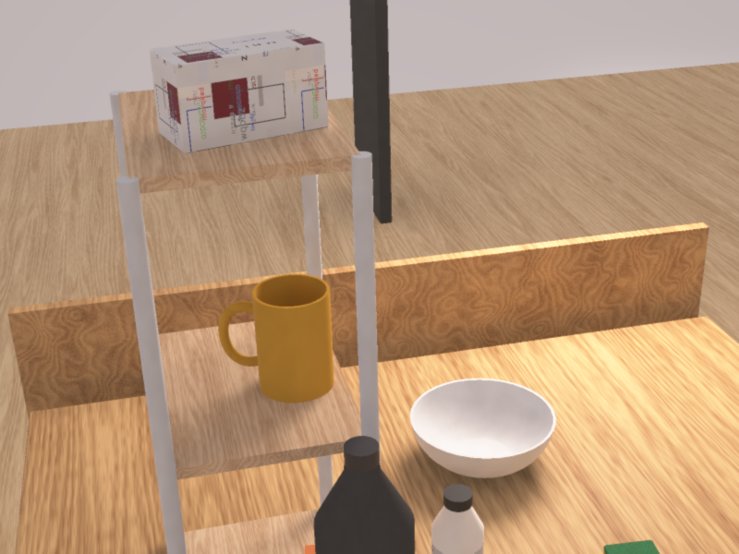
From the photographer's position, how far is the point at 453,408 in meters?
1.45

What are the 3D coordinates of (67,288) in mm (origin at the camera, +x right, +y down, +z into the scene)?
(-1035, 40, 3630)

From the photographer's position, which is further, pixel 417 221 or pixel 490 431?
pixel 417 221

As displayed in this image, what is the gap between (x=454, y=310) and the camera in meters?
1.67

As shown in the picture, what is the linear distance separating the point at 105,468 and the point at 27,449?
128 millimetres

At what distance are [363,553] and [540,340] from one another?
2.794 ft

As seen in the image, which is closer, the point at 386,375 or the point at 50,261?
the point at 386,375

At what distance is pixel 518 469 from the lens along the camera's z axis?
1.32m

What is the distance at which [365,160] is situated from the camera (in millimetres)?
831

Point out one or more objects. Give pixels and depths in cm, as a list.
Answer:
- bowl (482, 427): 144.1 cm
- box (239, 89): 85.2 cm

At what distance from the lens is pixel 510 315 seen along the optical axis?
1.70 metres

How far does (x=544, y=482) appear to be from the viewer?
1342mm

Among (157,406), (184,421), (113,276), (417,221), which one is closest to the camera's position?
(157,406)

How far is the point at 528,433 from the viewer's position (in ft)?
4.61

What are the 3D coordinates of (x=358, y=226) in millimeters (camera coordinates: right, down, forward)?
(-9, -41, 856)

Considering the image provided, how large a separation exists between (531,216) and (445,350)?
2479mm

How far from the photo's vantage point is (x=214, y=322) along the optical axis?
1.58 meters

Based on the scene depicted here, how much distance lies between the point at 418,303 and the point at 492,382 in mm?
244
